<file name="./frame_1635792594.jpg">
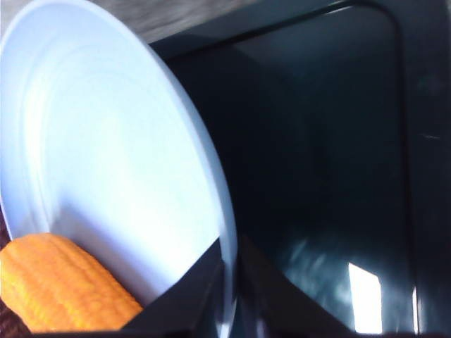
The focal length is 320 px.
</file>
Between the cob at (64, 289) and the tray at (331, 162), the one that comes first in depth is the tray.
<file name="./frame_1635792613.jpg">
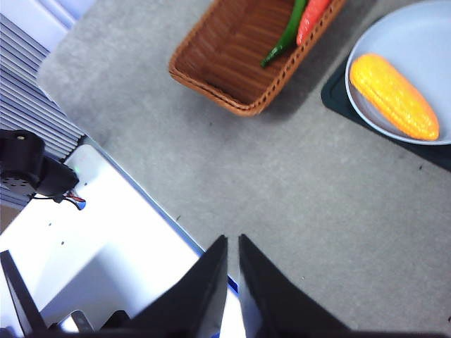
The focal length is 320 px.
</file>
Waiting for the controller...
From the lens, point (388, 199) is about 38.3 cm away.
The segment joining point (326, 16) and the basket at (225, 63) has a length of 17.5 cm.
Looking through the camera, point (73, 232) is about 53.9 cm away.
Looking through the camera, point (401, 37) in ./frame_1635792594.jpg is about 10.1 cm away.
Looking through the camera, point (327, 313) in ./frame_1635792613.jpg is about 7.1 cm away.
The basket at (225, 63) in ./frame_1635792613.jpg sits 53.8 cm from the camera.
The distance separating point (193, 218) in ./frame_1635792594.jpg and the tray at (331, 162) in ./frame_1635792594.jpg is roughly 6.1 cm.
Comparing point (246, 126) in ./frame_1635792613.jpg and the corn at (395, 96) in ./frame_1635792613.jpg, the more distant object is point (246, 126) in ./frame_1635792613.jpg.
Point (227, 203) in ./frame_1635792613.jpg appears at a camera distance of 45.8 cm.
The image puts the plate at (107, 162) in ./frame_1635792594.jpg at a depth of 17.6 cm.
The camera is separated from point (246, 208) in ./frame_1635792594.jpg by 14.5 cm.
